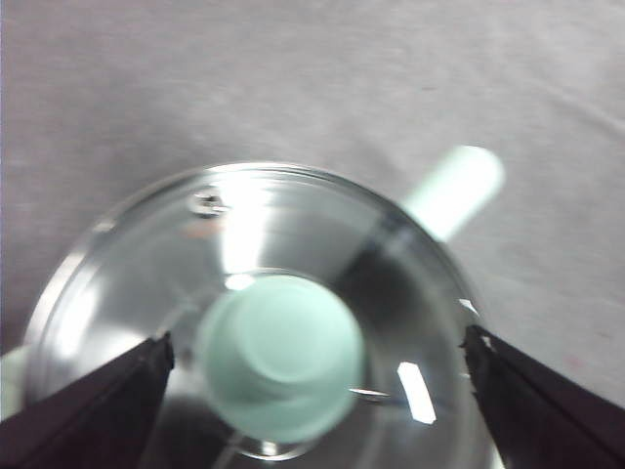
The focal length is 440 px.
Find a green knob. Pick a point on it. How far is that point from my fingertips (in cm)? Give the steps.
Where the fingertips would meet: pixel (323, 341), depth ~ 12.3 cm
Green knob: pixel (280, 355), depth ~ 11.4 cm
Forward = object depth - fingertip depth = 11.4 - 12.3 = -0.9 cm
Right of the fingertips ~ -1.1 cm
Down from the fingertips ~ 0.1 cm
Total distance = sqrt(forward**2 + right**2 + down**2) = sqrt((-0.9)**2 + (-1.1)**2 + 0.1**2) = 1.4 cm
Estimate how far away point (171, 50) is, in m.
0.384
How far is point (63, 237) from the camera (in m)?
0.303
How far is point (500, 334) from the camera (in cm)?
32.4
